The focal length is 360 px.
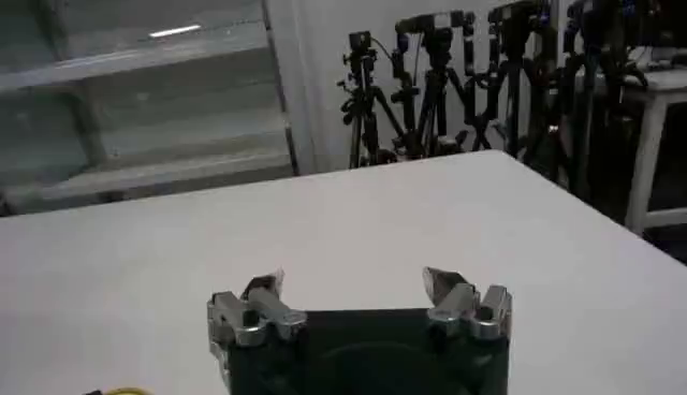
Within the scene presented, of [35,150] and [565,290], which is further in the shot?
[35,150]

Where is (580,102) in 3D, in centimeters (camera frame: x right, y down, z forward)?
(80.4, -35.2, 121.7)

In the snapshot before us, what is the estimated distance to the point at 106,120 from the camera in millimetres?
1486

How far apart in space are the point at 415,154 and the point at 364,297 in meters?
0.993

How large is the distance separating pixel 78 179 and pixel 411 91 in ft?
4.039

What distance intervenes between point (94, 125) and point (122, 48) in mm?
343

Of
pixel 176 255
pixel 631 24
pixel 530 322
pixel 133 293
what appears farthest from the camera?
pixel 631 24

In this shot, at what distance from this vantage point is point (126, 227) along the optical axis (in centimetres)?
59.7

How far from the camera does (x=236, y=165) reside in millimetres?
1162

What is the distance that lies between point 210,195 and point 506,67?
1.087 metres

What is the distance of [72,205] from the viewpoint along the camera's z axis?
136.4cm

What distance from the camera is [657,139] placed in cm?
117.1

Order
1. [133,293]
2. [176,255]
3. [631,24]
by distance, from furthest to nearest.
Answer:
[631,24] → [176,255] → [133,293]

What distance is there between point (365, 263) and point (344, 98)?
132.2 centimetres

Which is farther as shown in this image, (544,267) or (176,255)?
(176,255)

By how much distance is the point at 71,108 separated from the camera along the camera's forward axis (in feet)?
4.670

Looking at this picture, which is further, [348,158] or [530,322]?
[348,158]

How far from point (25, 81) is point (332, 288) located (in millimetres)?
1300

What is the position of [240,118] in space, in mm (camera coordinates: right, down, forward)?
(-446, -358, 1484)

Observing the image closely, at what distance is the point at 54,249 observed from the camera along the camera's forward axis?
1.827ft

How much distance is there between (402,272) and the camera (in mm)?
370

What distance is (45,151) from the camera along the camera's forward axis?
1.278 metres

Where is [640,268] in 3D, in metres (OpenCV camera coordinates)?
(0.264, 0.058, 0.317)
